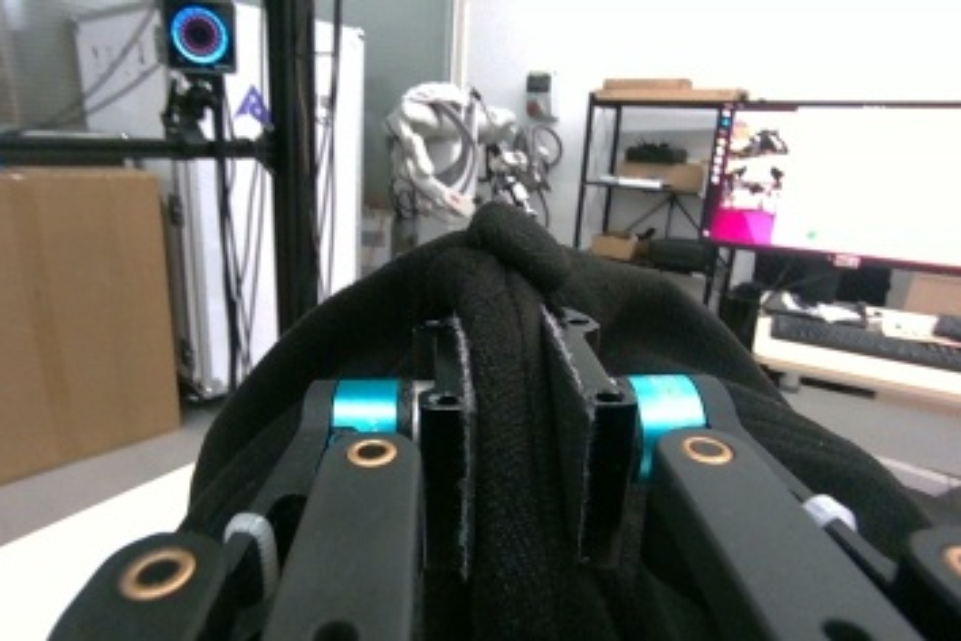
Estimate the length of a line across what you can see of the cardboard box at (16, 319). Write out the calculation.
Actual span: about 86.0 cm
Edge pixels: (3, 173), (31, 473)
Span in pixels = sqrt((31 - 3)^2 + (473 - 173)^2) = 301 px
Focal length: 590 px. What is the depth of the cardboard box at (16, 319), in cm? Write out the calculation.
Distance = focal length * actual span / span in pixels = 590 * 86.0 / 301 = 168.6 cm
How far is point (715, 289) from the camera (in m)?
2.814
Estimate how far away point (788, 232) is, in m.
1.455
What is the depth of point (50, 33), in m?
2.107
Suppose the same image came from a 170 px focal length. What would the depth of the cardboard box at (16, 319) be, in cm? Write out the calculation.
Distance = focal length * actual span / span in pixels = 170 * 86.0 / 301 = 48.6 cm
